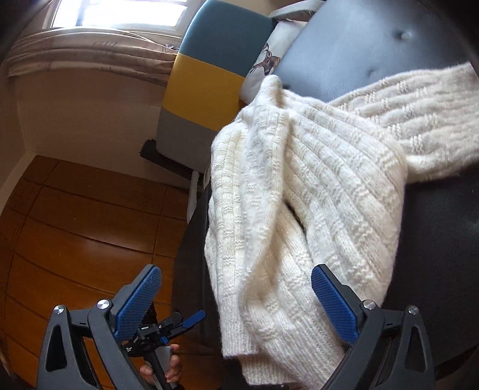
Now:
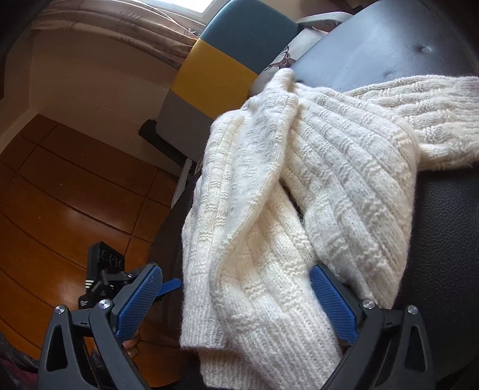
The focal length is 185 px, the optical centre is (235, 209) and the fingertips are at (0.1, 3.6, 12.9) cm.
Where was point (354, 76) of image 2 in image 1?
[339, 77]
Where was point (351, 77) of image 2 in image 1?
[336, 78]
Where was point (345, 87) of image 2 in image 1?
[331, 91]
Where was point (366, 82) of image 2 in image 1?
[351, 83]
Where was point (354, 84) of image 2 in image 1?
[340, 86]
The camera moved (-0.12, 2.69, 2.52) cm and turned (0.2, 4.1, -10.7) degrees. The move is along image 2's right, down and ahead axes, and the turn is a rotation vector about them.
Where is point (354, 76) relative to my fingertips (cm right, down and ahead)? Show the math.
Match in image 1: (339, 77)
Lens distortion: too large to triangulate
Depth by eye ≈ 16.0 cm
Right of the camera ≈ 16.0 cm
Down from the camera ≈ -17.7 cm
Offset = (right, down, depth) − fingertips = (16.0, -17.7, 16.0) − (0.1, 3.6, 12.9) = (15.9, -21.3, 3.1) cm
Is that point where the fingertips would close? no
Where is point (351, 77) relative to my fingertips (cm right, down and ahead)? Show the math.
Match in image 1: (336, 78)
Lens distortion: too large to triangulate
Depth by eye ≈ 16.5 cm
Right of the camera ≈ 15.8 cm
Down from the camera ≈ -17.8 cm
Offset = (right, down, depth) − fingertips = (15.8, -17.8, 16.5) − (0.1, 3.6, 12.9) = (15.7, -21.4, 3.6) cm
Is that point where the fingertips would close? no
